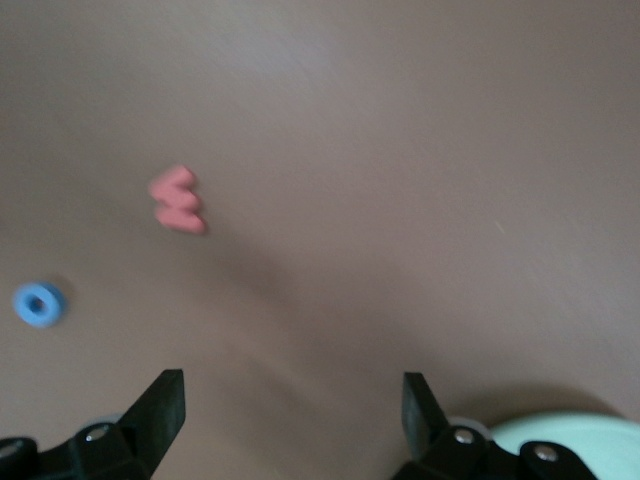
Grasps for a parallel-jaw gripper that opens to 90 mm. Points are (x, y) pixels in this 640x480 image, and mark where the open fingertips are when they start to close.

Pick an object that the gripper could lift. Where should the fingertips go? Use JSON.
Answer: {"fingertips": [[141, 211], [217, 193]]}

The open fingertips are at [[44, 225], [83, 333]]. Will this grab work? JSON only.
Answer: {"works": false, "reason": "slips"}

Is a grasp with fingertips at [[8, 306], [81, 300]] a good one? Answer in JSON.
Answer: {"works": true}

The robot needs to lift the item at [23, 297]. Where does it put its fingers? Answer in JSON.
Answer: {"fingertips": [[26, 266], [62, 336]]}

